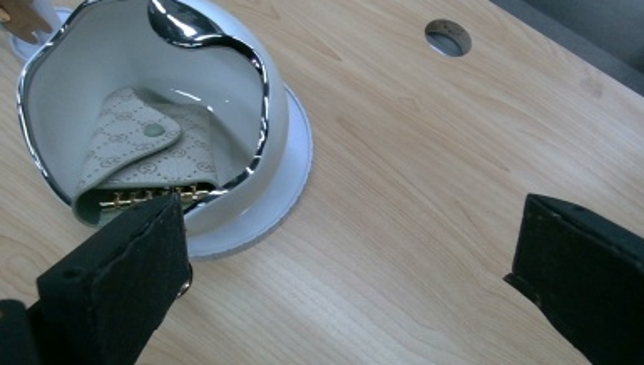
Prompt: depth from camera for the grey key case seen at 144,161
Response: 17.7 cm

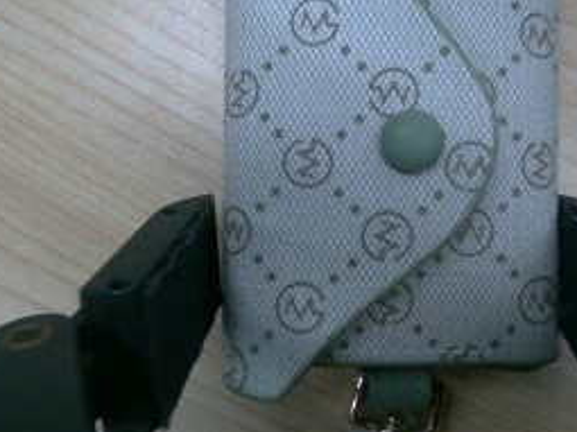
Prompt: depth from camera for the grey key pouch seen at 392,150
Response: 7.8 cm

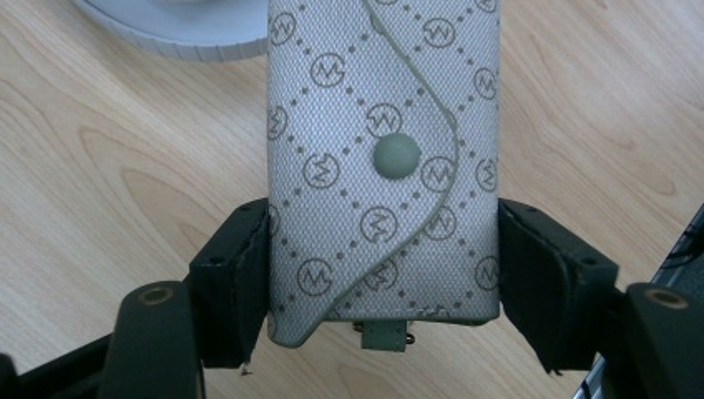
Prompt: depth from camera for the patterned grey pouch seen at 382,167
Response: 8.3 cm

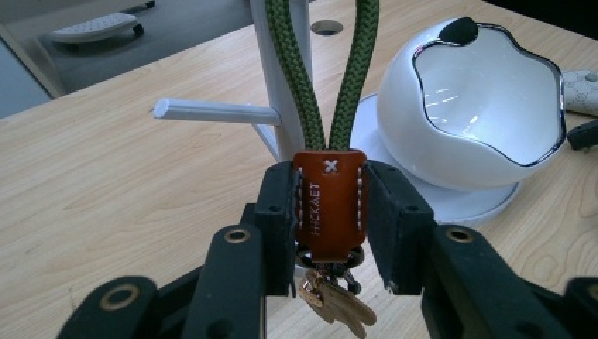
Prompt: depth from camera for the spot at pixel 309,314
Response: 20.9 cm

